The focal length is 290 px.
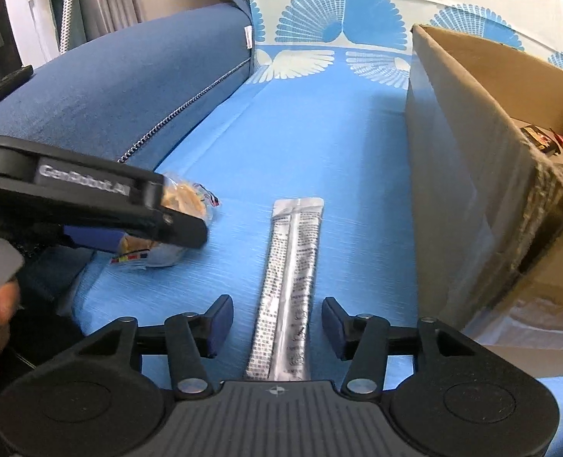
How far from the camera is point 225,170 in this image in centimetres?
28.1

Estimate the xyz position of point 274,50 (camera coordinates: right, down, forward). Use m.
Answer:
(-0.013, -0.385, 0.539)

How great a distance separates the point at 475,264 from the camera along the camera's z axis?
90 millimetres

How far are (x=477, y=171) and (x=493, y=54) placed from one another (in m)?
0.311

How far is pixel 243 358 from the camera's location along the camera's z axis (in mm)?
151

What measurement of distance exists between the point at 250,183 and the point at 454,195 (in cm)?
18.0

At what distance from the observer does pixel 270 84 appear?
45.8 cm

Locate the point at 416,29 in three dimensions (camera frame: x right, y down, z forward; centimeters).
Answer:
(14.5, -21.4, 22.7)

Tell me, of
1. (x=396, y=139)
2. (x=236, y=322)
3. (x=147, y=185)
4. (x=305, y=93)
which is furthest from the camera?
(x=305, y=93)

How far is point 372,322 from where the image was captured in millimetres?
88

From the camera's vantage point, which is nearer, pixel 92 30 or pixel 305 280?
pixel 305 280

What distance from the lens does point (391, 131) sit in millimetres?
306

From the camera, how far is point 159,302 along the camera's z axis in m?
0.180

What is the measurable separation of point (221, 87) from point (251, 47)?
0.158 m

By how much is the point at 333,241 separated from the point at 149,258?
12.8 centimetres

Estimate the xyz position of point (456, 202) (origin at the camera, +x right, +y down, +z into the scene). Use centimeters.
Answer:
(8.4, -1.3, 11.9)

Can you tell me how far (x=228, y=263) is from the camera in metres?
0.197

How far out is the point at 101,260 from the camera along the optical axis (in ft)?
0.692

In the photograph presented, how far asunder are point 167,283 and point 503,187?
200 millimetres

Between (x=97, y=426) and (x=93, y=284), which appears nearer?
(x=97, y=426)

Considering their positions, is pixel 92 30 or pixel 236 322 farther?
pixel 92 30

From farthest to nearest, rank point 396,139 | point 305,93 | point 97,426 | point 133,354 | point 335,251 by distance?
point 305,93 > point 396,139 > point 335,251 > point 133,354 > point 97,426

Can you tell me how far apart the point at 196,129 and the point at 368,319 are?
36.5 cm
